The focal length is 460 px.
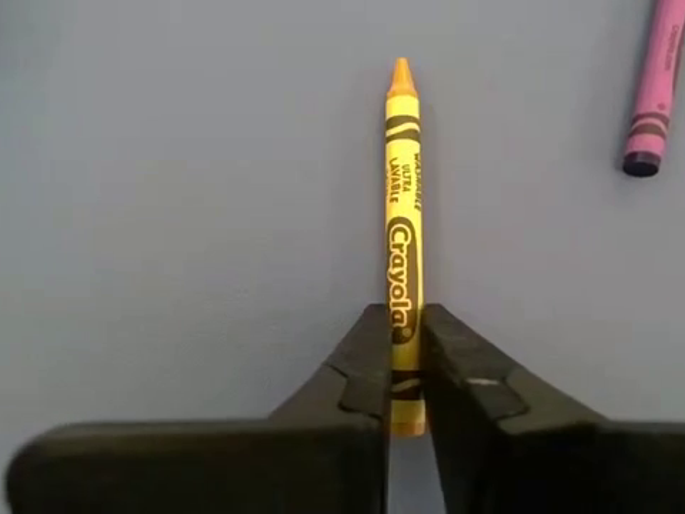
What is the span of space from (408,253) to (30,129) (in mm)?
96

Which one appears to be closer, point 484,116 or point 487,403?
point 487,403

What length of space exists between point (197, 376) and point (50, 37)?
93 mm

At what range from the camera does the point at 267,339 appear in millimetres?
107

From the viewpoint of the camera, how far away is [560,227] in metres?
0.11

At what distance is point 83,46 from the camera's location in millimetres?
120

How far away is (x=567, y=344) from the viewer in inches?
4.26

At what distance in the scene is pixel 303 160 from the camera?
0.12 m

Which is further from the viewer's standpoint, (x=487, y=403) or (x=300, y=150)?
(x=300, y=150)

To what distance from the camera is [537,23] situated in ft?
0.41

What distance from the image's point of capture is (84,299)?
4.26 inches

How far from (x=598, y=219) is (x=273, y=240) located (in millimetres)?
81

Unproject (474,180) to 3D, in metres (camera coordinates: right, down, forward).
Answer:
(0.033, -0.019, 0.115)

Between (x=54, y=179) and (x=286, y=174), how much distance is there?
0.181 feet

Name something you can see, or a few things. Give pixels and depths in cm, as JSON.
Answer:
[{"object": "yellow crayon", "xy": [401, 214], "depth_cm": 10.7}]

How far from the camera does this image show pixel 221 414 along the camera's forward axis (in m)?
0.10

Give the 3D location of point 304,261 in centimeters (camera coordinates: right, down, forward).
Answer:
(-0.9, 0.1, 11.1)

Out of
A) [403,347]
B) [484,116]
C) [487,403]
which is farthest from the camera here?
[484,116]
